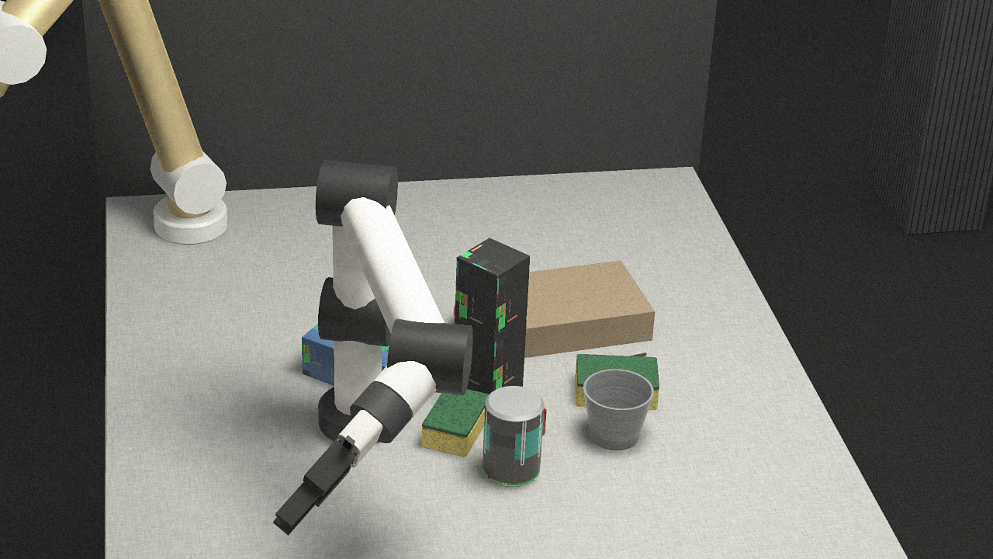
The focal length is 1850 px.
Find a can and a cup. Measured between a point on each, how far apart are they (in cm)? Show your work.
Can: at (513, 435), depth: about 230.2 cm
Cup: at (617, 407), depth: about 246.5 cm
Difference across the image: about 14.2 cm
Depth difference = 246.5 - 230.2 = 16.3 cm
Distance = sqrt(difference across the image^2 + depth difference^2) = sqrt(14.2^2 + 16.3^2) = 21.6 cm
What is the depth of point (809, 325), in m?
3.806
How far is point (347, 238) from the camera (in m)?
2.264
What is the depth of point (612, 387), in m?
2.454
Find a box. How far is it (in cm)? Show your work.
Location: (493, 312)
Edges: (454, 314), (526, 317)
Apparent span = sqrt((526 - 454)^2 + (317 - 314)^2) = 72 px
Real span: about 9.5 cm
Distance = focal length * real span / apparent span = 1850 * 9.5 / 72 = 244.1 cm
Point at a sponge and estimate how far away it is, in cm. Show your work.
Location: (454, 422)
Edges: (428, 414), (483, 427)
Apparent span = sqrt((483 - 428)^2 + (427 - 414)^2) = 57 px
Real span: about 7.5 cm
Distance = focal length * real span / apparent span = 1850 * 7.5 / 57 = 243.4 cm
